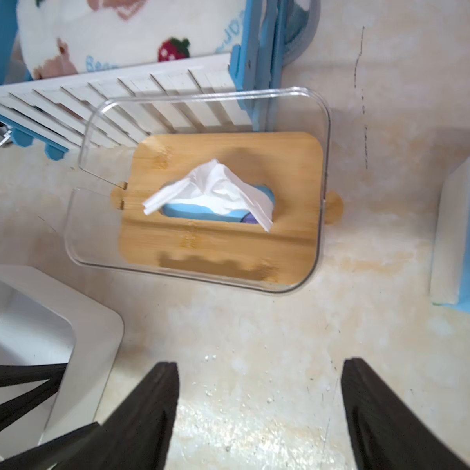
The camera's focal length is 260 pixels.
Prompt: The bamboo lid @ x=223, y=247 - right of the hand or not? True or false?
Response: false

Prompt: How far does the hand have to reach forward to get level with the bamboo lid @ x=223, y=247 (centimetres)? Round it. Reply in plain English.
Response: 11 centimetres.

